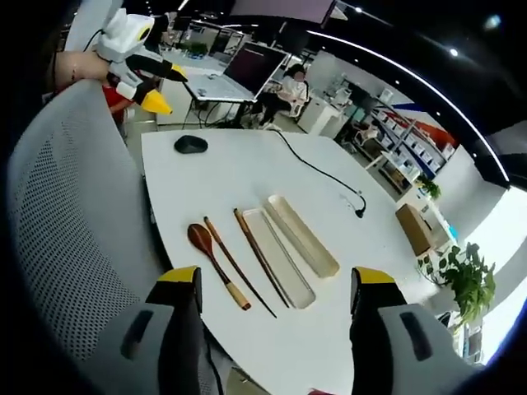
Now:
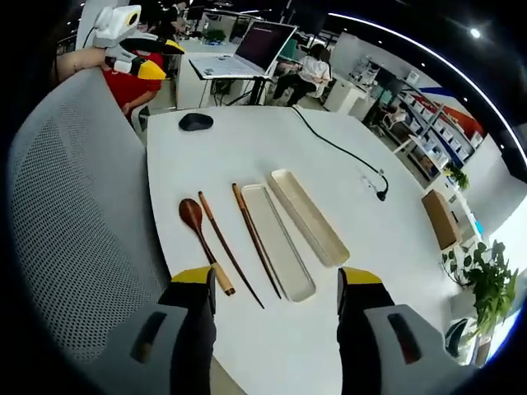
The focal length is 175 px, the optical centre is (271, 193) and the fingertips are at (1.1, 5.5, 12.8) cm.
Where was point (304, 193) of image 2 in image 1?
[297, 216]
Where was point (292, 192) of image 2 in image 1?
[287, 216]
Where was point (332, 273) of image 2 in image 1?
[327, 283]
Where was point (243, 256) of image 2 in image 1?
[253, 275]
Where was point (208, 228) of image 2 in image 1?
[218, 251]
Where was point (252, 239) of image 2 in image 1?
[258, 259]
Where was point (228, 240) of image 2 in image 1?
[238, 261]
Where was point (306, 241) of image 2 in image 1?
[303, 258]
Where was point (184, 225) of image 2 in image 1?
[195, 249]
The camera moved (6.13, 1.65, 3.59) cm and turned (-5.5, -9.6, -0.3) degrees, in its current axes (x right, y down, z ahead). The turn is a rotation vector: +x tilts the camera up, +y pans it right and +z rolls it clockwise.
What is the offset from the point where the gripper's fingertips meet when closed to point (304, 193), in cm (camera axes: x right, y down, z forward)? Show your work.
Match in image 1: (297, 216)
Lens distortion: small
With the camera's turn undone = (297, 216) rotated by (5.5, 9.6, 0.3) degrees = (328, 200)
Disparity in x = 328 - 304 = 24 px
Pixels from centre = 328 - 271 = 57 px
Depth = (focal length * move right - pixels from centre * move ahead) / disparity = (175 * 6.13 - 57 * 3.59) / 24 = (1072.75 - 204.63) / 24 = 868.12 / 24 = 36.2 cm
Right of the camera ≈ 6.8 cm
Down from the camera ≈ 0.2 cm
Offset = (right, down, depth) - fingertips = (6.8, 0.2, 36.2) - (1.1, 5.5, 12.8) = (5.7, -5.3, 23.4) cm
Between the fingers? no
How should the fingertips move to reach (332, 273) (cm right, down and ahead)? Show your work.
Match in image 1: (327, 283)
Lens distortion: significant, but it mostly cancels in the depth
With the camera's turn undone = (327, 283) rotated by (5.5, 9.6, 0.3) degrees = (358, 268)
Disparity in x = 358 - 332 = 26 px
Pixels from centre = 358 - 271 = 87 px
Depth = (focal length * move right - pixels from centre * move ahead) / disparity = (175 * 6.13 - 87 * 3.59) / 26 = (1072.75 - 312.33) / 26 = 760.42 / 26 = 29.2 cm
Right of the camera ≈ 11.5 cm
Down from the camera ≈ 15.3 cm
Offset = (right, down, depth) - fingertips = (11.5, 15.3, 29.2) - (1.1, 5.5, 12.8) = (10.4, 9.8, 16.4) cm
Between the fingers? no
